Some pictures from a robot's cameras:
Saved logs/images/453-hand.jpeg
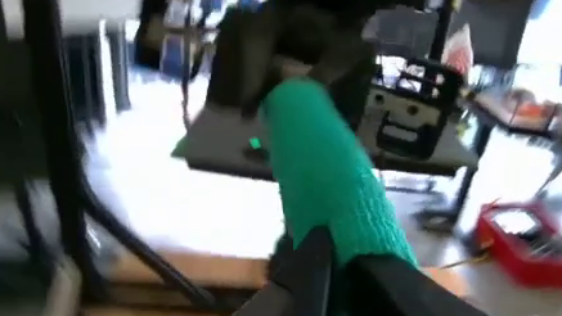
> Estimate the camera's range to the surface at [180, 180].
2.73 metres
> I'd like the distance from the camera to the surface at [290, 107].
0.14 metres
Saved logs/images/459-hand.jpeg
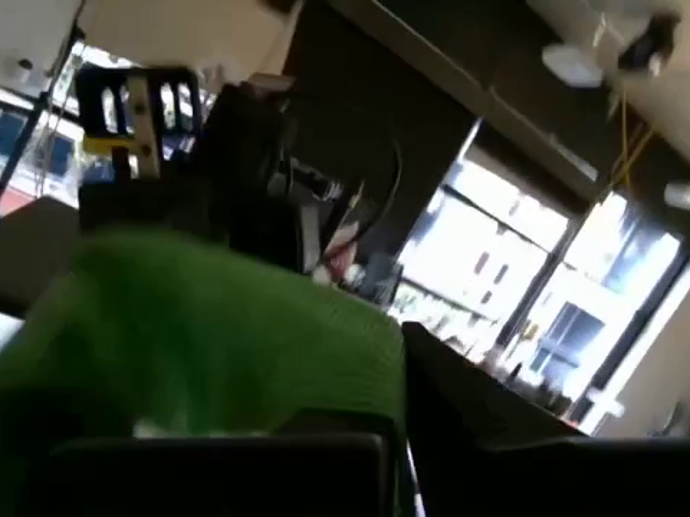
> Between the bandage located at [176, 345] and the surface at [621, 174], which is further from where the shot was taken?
the surface at [621, 174]
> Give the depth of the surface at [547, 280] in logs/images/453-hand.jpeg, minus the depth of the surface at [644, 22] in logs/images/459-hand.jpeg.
-0.90 metres
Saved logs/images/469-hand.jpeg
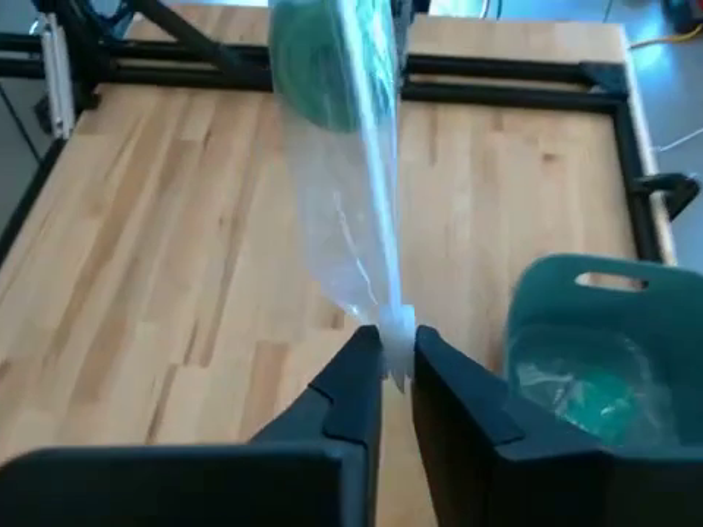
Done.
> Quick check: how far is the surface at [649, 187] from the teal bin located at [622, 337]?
0.19 metres
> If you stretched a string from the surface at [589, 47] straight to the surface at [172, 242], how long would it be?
0.64 metres
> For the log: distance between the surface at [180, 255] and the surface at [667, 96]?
1.91 metres
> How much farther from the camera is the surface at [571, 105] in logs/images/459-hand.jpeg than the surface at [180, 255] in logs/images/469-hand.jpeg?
3.26 metres
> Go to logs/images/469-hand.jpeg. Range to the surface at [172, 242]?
0.55 metres
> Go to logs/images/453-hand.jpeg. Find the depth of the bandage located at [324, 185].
0.11 metres
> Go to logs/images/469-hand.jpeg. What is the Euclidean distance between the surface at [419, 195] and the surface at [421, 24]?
0.32 metres
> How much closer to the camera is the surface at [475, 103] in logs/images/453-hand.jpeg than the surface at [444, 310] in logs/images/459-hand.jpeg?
1.68 metres
